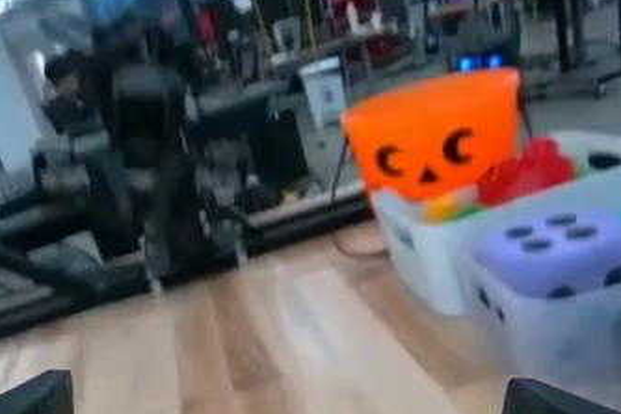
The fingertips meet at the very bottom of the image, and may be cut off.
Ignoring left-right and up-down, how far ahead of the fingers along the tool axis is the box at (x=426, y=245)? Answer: 0.341 meters.
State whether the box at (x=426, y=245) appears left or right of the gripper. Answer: Right.
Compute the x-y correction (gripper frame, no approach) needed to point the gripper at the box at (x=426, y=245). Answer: Right 0.131 meters, down 0.068 meters.
